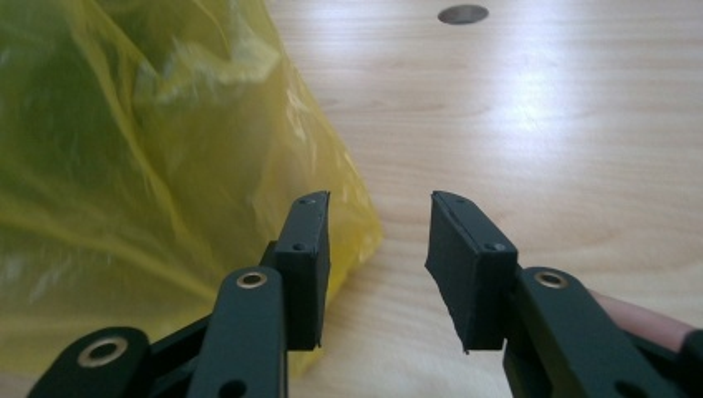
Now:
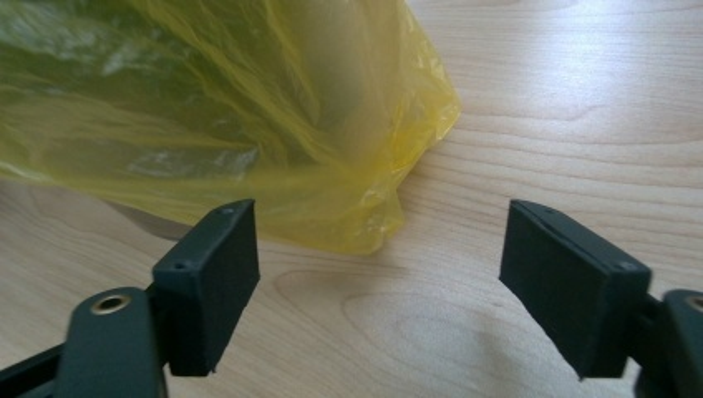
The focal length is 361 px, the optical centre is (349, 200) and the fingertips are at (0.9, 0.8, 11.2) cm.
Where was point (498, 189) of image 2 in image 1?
[427, 302]
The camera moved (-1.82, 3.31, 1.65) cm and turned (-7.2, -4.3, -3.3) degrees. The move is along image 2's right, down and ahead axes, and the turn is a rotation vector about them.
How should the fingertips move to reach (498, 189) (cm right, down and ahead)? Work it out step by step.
In image 1: (427, 302)
Lens distortion: small
With the camera's turn undone = (427, 302) rotated by (7.2, 4.3, 3.3) degrees = (449, 261)
Shift in y = 261 - 189 = 72 px
Pixels from centre = 261 - 200 = 61 px
Depth = (focal length × move down - pixels from centre × move ahead) / shift = (361 × 3.31 - 61 × 1.65) / 72 = (1194.91 - 100.65) / 72 = 1094.26 / 72 = 15.2 cm
Right of the camera = (x - centre x) × depth / focal length = (498 - 349) × 15.2 / 361 = 6.3 cm
Down from the camera = (y - centre y) × depth / focal length = (189 - 200) × 15.2 / 361 = -0.5 cm
Offset = (right, down, depth) - fingertips = (6.3, -0.5, 15.2) - (0.9, 0.8, 11.2) = (5.4, -1.3, 4.0) cm
Between the fingers? no
